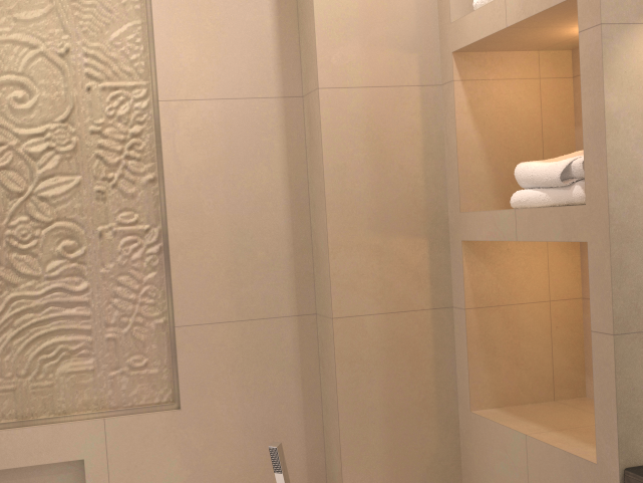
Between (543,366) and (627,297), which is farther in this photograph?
(543,366)

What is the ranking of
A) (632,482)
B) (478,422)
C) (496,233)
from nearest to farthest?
(632,482) < (496,233) < (478,422)

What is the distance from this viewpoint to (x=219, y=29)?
2.55 meters

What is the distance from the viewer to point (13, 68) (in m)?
2.41

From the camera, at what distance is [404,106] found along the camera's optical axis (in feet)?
8.39

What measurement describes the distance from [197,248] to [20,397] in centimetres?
64

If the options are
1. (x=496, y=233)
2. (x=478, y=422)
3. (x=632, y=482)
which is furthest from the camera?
(x=478, y=422)

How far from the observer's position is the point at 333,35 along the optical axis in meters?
2.49

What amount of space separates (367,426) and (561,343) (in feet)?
2.03

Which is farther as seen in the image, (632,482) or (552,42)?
(552,42)

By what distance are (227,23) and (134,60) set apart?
0.28m

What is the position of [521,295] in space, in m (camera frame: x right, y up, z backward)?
(0.57, -0.16, -2.58)

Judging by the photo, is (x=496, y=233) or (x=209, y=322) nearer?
(x=496, y=233)

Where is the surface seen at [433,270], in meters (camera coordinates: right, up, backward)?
(0.32, -0.08, -2.59)

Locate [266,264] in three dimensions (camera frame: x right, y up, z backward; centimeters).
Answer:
(-16, -7, -259)

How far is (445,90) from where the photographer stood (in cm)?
257

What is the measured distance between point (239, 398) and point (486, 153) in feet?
3.27

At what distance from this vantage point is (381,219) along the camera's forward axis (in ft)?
8.33

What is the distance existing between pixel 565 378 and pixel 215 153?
121 cm

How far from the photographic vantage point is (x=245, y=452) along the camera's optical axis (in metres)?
2.58

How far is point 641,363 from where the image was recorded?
190cm

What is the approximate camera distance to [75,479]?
2472 mm

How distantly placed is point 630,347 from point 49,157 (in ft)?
5.15
